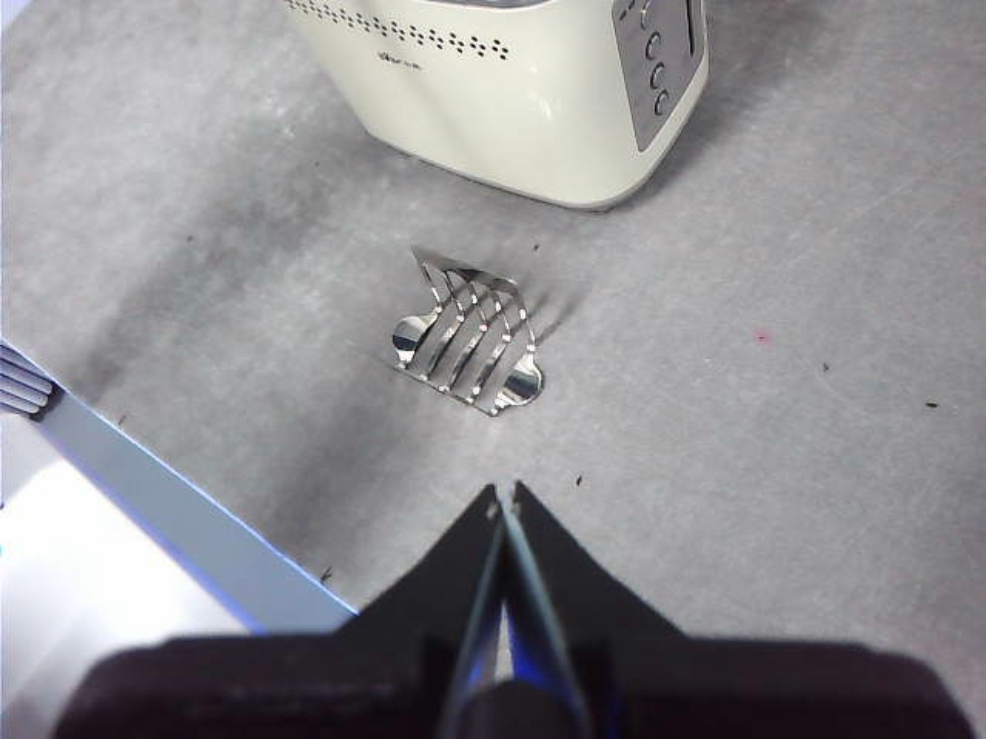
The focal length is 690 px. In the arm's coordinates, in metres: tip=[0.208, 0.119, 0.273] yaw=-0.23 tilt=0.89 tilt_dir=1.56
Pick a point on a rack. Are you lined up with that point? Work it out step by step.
Rack: at (462, 331)
Where the gripper would land if lowered vertically: (633, 669)
Offset right in the image ≈ -0.095 m
Offset up in the image ≈ 0.205 m
Image right, in the arm's axes = (cos(yaw), sin(yaw)) = (cos(-0.23), sin(-0.23)) = (0.974, -0.228)
Image up, in the arm's axes = (-sin(yaw), cos(yaw)) = (0.228, 0.974)
Move = offset right · image right + offset up · image up = -0.095 · (0.974, -0.228) + 0.205 · (0.228, 0.974) = (-0.046, 0.221) m
New position = tip + move = (0.208, 0.119) + (-0.046, 0.221) = (0.162, 0.340) m
Length of the move = √((-0.046)² + 0.221²) = 0.226 m
Lined up (within 0.02 m)? 0.226 ≥ 0.02, so no
